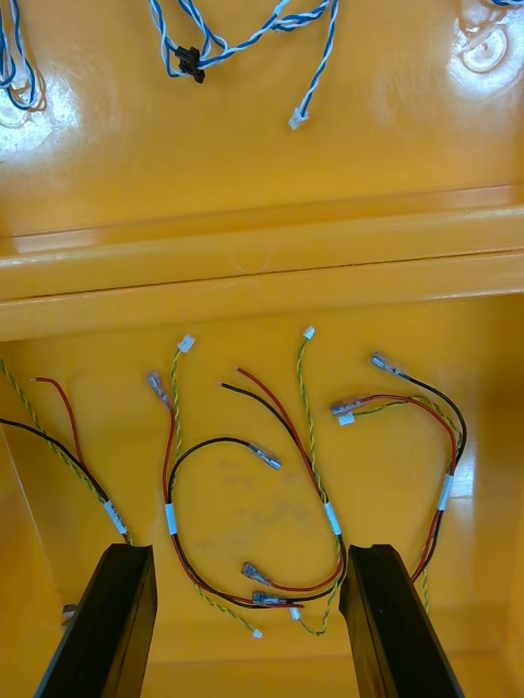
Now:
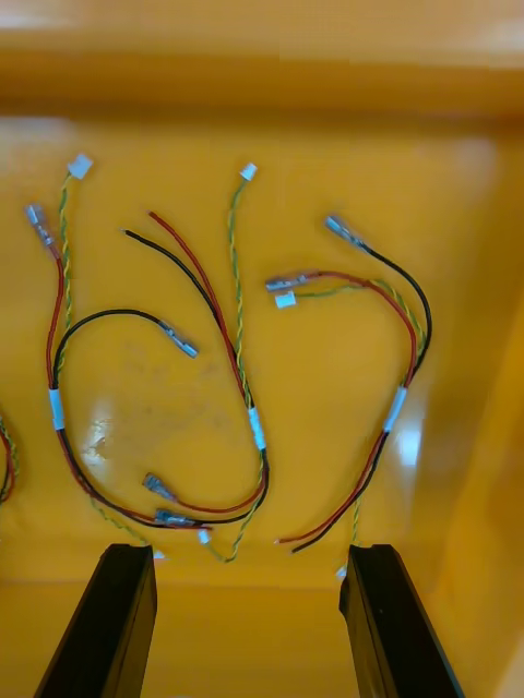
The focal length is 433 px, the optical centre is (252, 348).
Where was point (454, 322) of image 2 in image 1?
[484, 419]
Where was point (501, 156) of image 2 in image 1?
[499, 299]
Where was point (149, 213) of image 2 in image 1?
[237, 369]
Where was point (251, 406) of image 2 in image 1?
[326, 501]
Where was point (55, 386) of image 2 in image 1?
[169, 501]
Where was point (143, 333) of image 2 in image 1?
[237, 454]
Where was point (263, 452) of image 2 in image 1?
[339, 536]
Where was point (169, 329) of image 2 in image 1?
[257, 450]
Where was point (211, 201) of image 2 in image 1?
[283, 356]
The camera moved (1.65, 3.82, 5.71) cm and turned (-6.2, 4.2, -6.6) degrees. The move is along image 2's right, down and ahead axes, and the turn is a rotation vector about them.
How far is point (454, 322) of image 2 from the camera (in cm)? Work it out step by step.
In image 1: (484, 419)
Lens distortion: small
Corrected for the turn = (484, 419) rotated by (6.2, -4.2, 6.6) degrees = (435, 393)
Parallax in y = 393 - 322 = 71 px
Pixels from centre = 393 - 348 = 45 px
Depth = (focal length * move down - pixels from centre * move ahead) / parallax = (433 * 3.82 - 45 * 5.71) / 71 = (1654.06 - 256.95) / 71 = 1397.11 / 71 = 19.7 cm
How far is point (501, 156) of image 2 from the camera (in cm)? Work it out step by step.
In image 1: (499, 299)
Lens distortion: small
Corrected for the turn = (499, 299) rotated by (6.2, -4.2, 6.6) degrees = (468, 280)
Parallax in y = 280 - 156 = 124 px
Pixels from centre = 280 - 348 = -68 px
Depth = (focal length * move down - pixels from centre * move ahead) / parallax = (433 * 3.82 - (-68) * 5.71) / 124 = (1654.06 - (-388.28)) / 124 = 2042.34 / 124 = 16.5 cm
